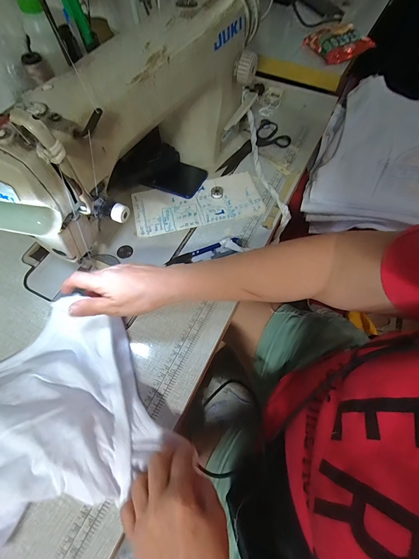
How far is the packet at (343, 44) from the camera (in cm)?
70.9
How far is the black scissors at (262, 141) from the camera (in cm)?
54.6
